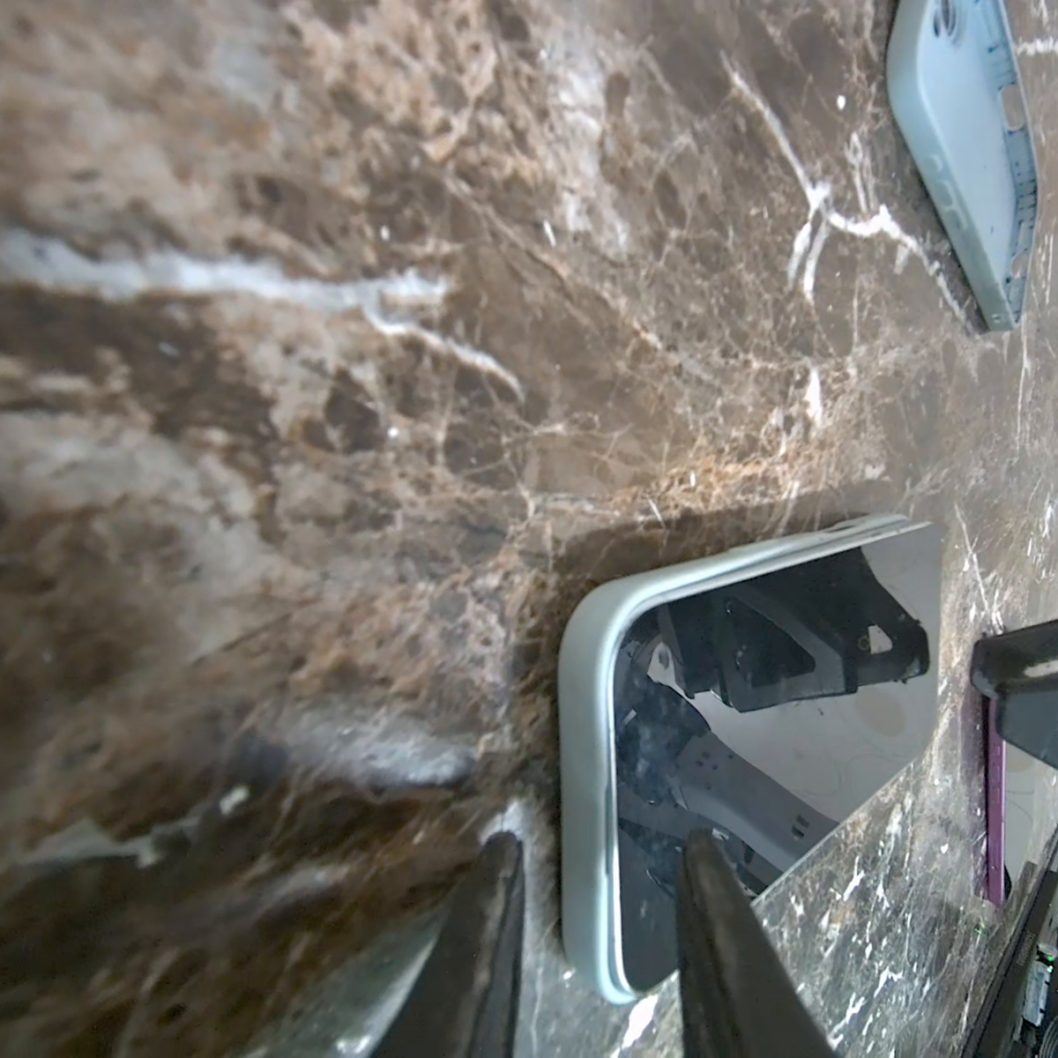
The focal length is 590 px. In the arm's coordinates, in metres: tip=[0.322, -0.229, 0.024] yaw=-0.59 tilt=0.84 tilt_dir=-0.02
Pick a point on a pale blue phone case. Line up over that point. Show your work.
Pale blue phone case: pixel (956, 93)
Where the gripper would land: (566, 852)
Error right in the picture ≈ 0.185 m
Error up in the picture ≈ 0.191 m
Picture right, in the arm's axes = (cos(yaw), sin(yaw)) = (cos(-0.59), sin(-0.59)) = (0.831, -0.556)
Picture up, in the arm's axes = (-sin(yaw), cos(yaw)) = (0.556, 0.831)
Move = error right × picture right + error up × picture up = 0.185 × (0.831, -0.556) + 0.191 × (0.556, 0.831) = (0.260, 0.056) m
Goal = tip + move = (0.322, -0.229) + (0.260, 0.056) = (0.582, -0.173) m
Distance to move = √(0.260² + 0.056²) = 0.266 m
Lined up to begin with (within 0.02 m)? 0.266 ≥ 0.02, so no
